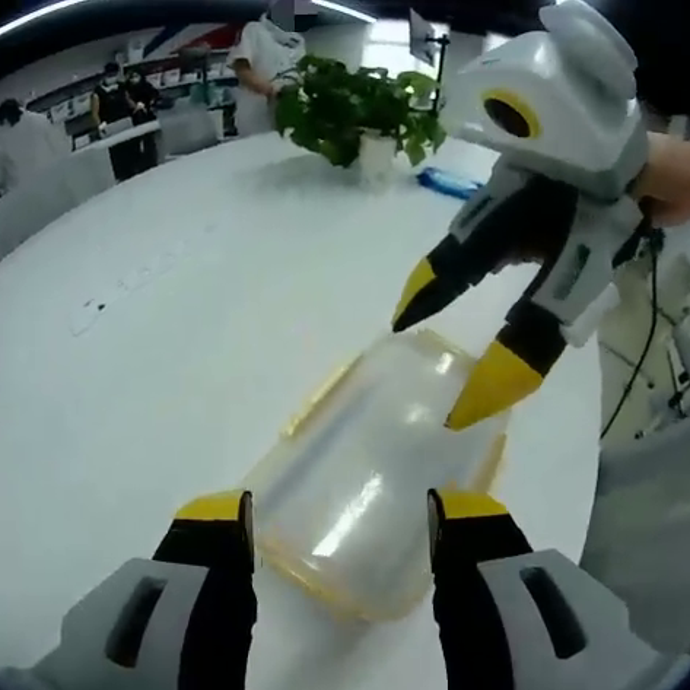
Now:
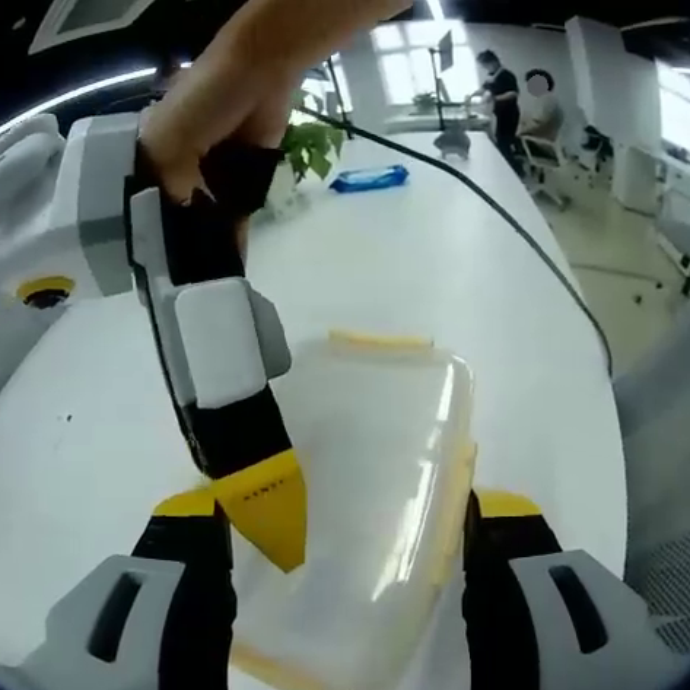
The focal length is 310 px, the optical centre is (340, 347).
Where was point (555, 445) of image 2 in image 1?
[550, 478]
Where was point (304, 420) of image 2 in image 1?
[374, 391]
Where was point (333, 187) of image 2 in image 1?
[418, 178]
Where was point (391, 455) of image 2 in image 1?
[441, 444]
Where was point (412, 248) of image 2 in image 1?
hidden
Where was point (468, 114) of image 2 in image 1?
hidden
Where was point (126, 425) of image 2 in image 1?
[176, 333]
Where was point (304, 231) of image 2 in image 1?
[387, 209]
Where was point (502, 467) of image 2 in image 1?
[514, 480]
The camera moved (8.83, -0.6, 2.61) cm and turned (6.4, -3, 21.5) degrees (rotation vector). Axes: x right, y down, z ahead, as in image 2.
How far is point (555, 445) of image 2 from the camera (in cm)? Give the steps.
Match in image 1: (550, 478)
Lens distortion: too large to triangulate
Depth ≈ 16.6 cm
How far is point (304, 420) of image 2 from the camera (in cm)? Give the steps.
Match in image 1: (374, 391)
Lens distortion: small
Corrected for the turn = (374, 391) rotated by (-6.4, 3, -21.5) degrees = (412, 408)
Parallax in x = 412 - 304 = 108 px
Pixels from centre = 412 - 340 = 72 px
Depth = (focal length · move right - pixels from centre · move ahead) / parallax = (310 · 8.83 - 72 · 2.61) / 108 = (2737.3 - 187.92) / 108 = 2549.38 / 108 = 23.6 cm
